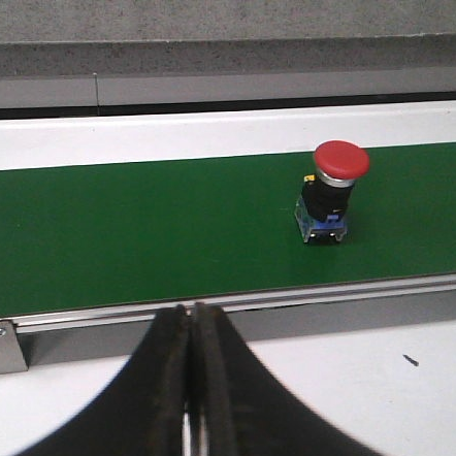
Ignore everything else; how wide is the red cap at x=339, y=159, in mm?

36

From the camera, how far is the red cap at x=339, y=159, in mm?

345

